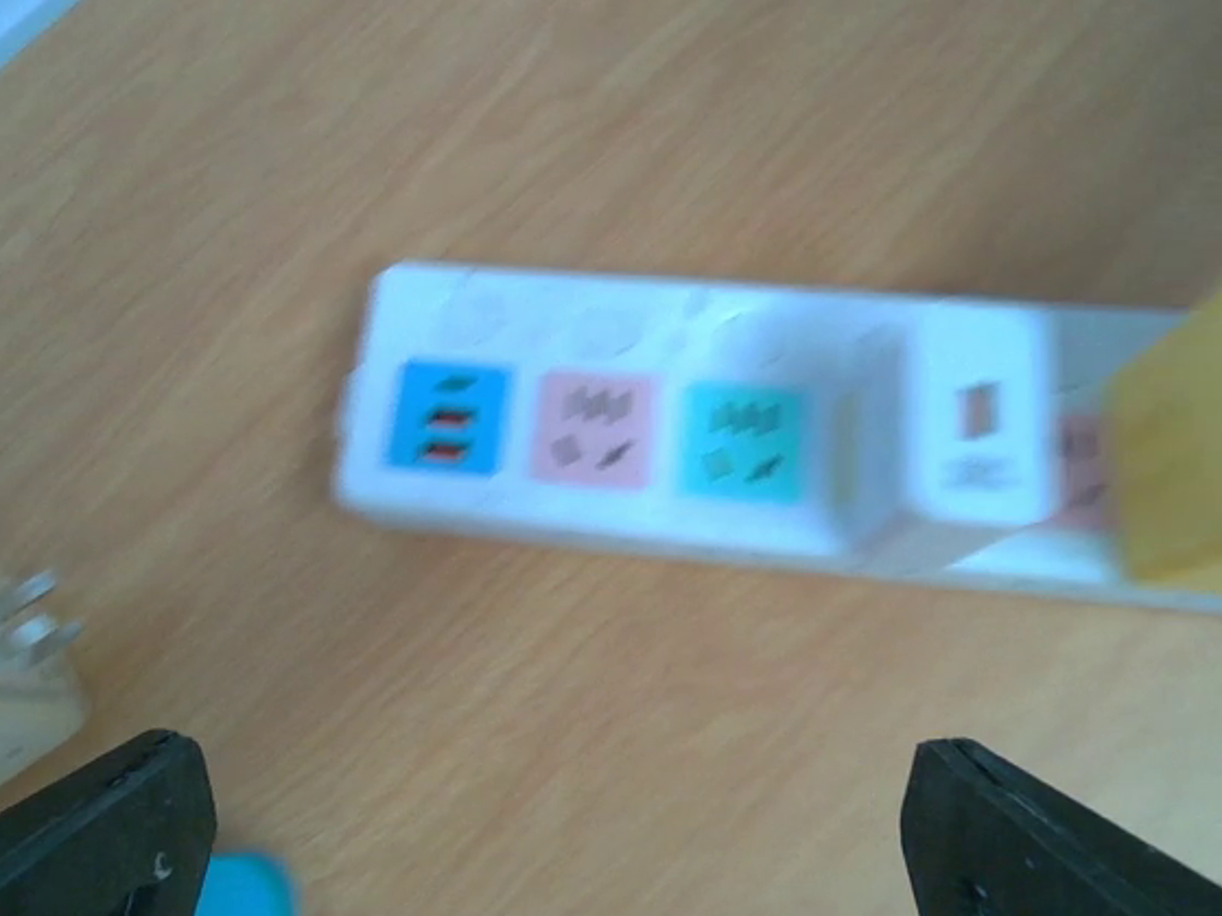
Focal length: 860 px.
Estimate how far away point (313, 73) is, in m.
0.323
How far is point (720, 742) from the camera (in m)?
0.245
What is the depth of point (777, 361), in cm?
24.2
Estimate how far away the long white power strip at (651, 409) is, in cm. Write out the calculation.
Real size: about 20.9 cm
Edges: (349, 380), (1100, 452)
Size in pixels = sqrt((1100 - 349)^2 + (452 - 380)^2) = 754 px
Distance from the camera = focal length * real size / size in pixels = 860 * 20.9 / 754 = 23.8 cm
